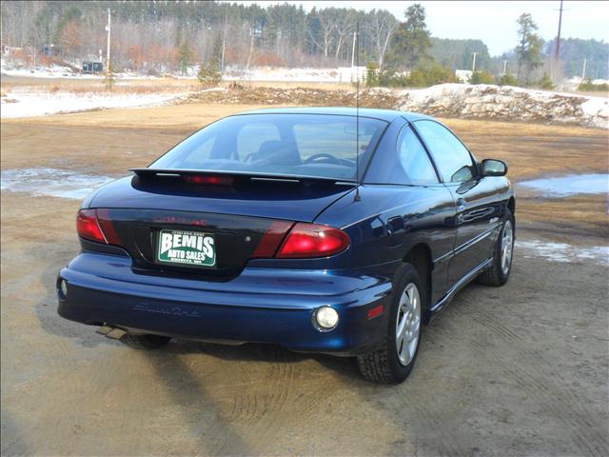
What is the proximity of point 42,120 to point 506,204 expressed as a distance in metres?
25.1

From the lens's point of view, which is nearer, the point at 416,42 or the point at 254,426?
the point at 254,426

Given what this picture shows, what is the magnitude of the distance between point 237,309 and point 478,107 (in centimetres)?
3136

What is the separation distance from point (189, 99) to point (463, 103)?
1877cm

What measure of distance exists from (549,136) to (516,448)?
22648mm

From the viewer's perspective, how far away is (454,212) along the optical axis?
4.78 m

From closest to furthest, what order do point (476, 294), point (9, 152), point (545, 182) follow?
point (476, 294), point (545, 182), point (9, 152)

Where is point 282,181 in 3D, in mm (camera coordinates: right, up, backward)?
(-114, 239, -3693)

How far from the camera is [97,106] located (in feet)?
132

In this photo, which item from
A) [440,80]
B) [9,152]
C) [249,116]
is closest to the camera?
[249,116]

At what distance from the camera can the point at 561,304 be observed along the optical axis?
18.5ft

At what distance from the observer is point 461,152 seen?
18.4 feet

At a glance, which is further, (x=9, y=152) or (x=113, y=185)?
(x=9, y=152)

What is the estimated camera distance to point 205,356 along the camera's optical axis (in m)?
4.55

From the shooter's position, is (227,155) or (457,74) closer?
(227,155)

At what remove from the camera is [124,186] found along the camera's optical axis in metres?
4.10

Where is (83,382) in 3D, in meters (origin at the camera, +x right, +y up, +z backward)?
(-1.29, -0.90, -4.25)

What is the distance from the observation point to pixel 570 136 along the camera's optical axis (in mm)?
24500

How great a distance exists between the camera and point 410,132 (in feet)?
15.6

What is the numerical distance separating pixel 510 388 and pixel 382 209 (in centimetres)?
124

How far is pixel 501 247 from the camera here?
612 cm

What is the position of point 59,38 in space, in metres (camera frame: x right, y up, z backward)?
(-21.93, 16.99, -65.06)

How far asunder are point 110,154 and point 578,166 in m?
10.6
